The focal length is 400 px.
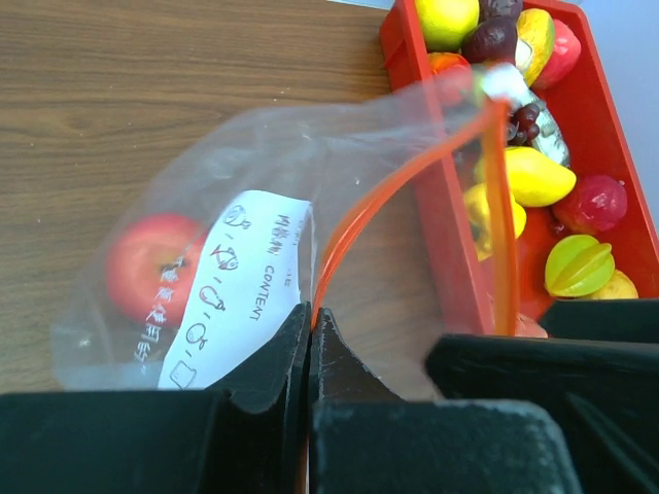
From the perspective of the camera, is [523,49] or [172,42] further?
[523,49]

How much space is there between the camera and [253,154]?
367 millimetres

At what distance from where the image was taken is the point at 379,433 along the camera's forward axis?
0.032m

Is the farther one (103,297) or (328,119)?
(328,119)

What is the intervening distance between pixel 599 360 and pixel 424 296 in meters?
0.342

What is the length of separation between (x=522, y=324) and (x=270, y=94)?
35.4 centimetres

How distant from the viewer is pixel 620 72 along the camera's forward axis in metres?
0.561

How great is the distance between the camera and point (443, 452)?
3.1 cm

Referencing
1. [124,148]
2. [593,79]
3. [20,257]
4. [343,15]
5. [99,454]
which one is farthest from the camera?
[593,79]

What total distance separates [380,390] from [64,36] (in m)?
0.407

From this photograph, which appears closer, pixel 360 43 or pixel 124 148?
pixel 124 148

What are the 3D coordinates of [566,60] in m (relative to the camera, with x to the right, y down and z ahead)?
(0.287, -0.237, 0.494)

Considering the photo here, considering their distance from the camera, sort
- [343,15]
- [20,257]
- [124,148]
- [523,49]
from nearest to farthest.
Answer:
[20,257], [124,148], [523,49], [343,15]

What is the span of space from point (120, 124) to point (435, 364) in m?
0.341

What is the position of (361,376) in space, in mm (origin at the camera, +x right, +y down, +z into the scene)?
(6, 27, 86)

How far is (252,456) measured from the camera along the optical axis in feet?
0.162

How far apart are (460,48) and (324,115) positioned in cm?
15.8

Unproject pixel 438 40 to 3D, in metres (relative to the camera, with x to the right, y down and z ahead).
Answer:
(0.104, -0.215, 0.408)

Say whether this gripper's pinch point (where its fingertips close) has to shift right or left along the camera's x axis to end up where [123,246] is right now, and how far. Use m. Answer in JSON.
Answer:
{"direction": "left", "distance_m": 0.158}

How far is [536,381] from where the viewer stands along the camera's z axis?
0.277ft

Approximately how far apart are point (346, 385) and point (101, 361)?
0.275m

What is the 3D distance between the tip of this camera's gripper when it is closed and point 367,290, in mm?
246

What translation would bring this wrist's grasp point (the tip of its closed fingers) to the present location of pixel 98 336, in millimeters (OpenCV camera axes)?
(-167, 39, 144)

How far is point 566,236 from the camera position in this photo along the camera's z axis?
492 millimetres

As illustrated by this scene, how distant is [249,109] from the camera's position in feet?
1.268

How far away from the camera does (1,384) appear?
0.267 meters

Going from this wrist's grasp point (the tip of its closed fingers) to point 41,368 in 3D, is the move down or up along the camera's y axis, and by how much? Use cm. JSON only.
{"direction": "down", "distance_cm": 5.9}
